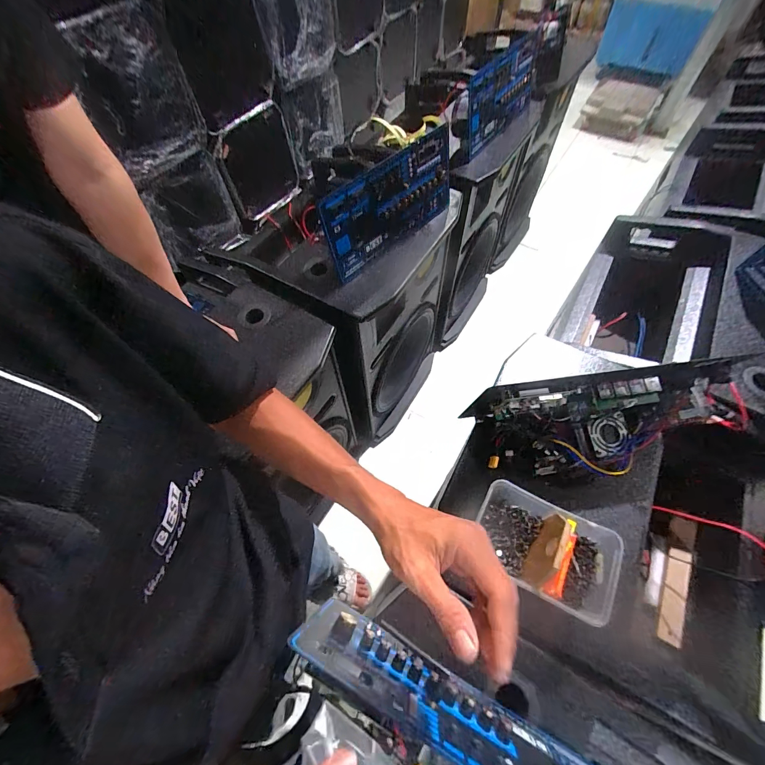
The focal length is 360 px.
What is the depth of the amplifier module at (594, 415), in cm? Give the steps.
Edges: (460, 417), (735, 381)
Real size ≈ 40.8 cm
Size in the image = √((735 - 460)² + (417 - 381)²) = 277 px
Depth = focal length · real size / size in the image = 360 · 40.8 / 277 = 53.0 cm
